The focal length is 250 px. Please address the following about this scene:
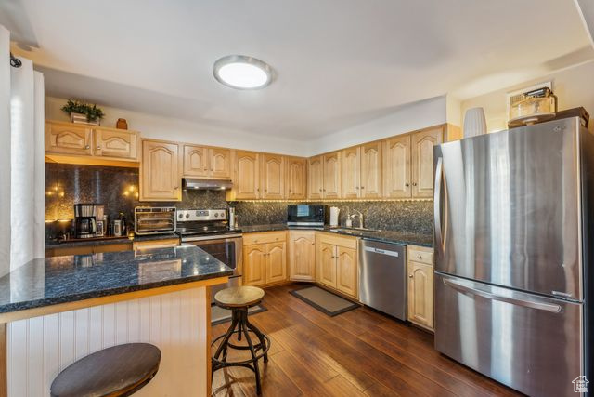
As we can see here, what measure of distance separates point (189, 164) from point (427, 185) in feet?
10.0

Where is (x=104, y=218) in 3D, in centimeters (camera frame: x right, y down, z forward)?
(-229, 24, 298)

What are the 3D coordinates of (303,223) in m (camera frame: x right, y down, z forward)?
(0.10, 0.42, 4.24)

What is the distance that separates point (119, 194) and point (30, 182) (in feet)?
4.95

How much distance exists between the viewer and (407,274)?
2.66 metres

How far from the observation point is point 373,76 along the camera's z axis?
2291 millimetres

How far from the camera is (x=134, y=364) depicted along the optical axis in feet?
3.37

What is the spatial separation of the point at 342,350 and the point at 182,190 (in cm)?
288

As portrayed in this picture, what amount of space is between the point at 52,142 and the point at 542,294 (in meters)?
4.32

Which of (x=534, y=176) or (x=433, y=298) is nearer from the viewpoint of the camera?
(x=534, y=176)

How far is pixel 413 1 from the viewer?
143 cm

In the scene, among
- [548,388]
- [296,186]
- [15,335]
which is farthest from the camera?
[296,186]

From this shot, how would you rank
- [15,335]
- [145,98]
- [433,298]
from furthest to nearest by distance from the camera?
[145,98]
[433,298]
[15,335]

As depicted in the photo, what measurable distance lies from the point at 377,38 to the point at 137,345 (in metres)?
2.30

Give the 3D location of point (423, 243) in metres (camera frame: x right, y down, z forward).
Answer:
(1.28, 0.45, 2.53)

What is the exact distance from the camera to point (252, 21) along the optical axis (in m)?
1.59

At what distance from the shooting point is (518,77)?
7.55 ft

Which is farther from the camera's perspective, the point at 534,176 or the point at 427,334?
the point at 427,334

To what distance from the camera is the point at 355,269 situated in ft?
10.6

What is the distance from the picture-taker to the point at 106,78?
230 centimetres

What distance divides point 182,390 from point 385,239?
2.28 meters

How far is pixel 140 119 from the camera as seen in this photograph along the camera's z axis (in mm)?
3262

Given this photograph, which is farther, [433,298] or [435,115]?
[435,115]
